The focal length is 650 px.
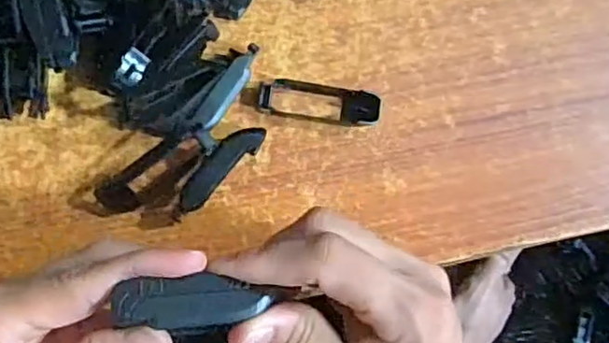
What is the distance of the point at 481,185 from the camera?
1.032ft

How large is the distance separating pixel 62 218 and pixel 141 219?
35 mm

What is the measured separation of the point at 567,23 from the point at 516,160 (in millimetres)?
78

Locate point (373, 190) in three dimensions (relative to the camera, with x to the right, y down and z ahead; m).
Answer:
(0.033, 0.009, 0.309)

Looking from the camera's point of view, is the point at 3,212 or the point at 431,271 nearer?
the point at 431,271

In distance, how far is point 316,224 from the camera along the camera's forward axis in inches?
8.76

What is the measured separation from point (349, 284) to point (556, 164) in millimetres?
163

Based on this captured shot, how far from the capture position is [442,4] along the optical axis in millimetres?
324

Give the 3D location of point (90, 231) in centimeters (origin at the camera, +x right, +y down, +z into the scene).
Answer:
(-9.7, 2.7, 29.3)

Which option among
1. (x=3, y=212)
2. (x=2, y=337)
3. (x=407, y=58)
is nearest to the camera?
(x=2, y=337)

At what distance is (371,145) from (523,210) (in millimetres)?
81

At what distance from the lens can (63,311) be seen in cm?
21.2

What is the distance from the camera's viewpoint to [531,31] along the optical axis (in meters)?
0.329

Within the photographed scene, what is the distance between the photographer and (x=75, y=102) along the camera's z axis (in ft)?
0.984

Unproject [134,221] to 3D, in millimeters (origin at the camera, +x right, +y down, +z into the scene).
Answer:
(-77, 23, 294)

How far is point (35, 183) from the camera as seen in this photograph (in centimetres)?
29.2

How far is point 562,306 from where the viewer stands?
0.685 m

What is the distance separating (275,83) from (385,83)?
2.13 inches

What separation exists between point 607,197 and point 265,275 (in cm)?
19.7

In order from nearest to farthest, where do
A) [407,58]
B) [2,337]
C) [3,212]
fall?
1. [2,337]
2. [3,212]
3. [407,58]

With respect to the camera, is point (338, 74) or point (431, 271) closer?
point (431, 271)

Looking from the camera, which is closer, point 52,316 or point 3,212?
point 52,316

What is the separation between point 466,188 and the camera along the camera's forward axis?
314 millimetres
